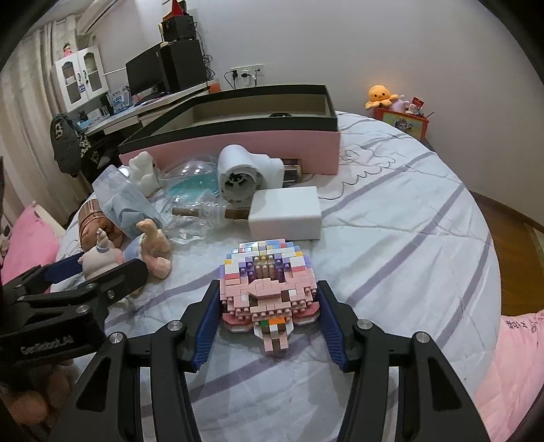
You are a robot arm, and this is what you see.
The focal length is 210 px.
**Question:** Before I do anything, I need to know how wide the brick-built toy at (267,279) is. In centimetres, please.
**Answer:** 4.8 centimetres

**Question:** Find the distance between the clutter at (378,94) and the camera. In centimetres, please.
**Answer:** 85.3 centimetres

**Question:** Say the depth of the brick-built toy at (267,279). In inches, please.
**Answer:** 4.0 inches

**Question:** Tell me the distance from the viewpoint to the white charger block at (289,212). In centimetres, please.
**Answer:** 13.9 centimetres

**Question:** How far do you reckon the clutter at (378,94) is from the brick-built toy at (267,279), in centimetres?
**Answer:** 125.3 centimetres

